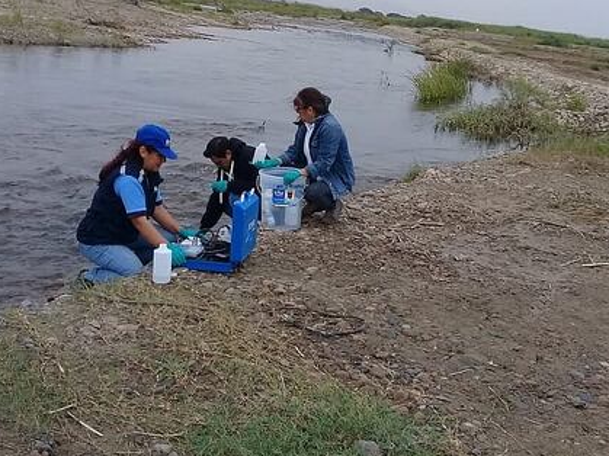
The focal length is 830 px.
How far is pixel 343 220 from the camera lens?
861 cm

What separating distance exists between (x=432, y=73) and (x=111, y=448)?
22912 millimetres

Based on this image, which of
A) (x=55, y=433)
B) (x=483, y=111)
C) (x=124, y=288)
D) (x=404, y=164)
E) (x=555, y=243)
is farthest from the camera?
(x=483, y=111)

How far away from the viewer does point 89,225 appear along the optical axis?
6735mm

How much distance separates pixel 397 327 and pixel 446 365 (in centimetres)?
61

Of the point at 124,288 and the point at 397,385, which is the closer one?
the point at 397,385

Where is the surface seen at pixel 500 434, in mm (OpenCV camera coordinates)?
(1083, 1144, 4595)

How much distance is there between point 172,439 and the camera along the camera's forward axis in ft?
13.6

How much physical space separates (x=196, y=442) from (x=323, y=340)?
163 cm

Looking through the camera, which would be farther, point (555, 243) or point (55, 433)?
point (555, 243)

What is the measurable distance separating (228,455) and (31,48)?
77.0 ft

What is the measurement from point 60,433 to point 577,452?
272 cm

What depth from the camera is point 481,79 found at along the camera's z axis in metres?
32.4

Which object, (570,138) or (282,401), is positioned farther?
(570,138)

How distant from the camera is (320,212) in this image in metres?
8.52

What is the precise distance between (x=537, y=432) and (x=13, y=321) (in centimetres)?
322

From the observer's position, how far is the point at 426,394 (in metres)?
4.95

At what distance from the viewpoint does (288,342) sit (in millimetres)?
5406

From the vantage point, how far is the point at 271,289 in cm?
631

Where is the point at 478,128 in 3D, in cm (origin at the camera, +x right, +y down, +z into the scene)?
(404, -230, 1934)

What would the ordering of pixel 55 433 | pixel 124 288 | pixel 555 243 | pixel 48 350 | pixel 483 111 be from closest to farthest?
pixel 55 433 → pixel 48 350 → pixel 124 288 → pixel 555 243 → pixel 483 111

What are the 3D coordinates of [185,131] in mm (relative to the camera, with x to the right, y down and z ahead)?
(-2247, -1822, 15683)

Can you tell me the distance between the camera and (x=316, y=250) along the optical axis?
7.48m
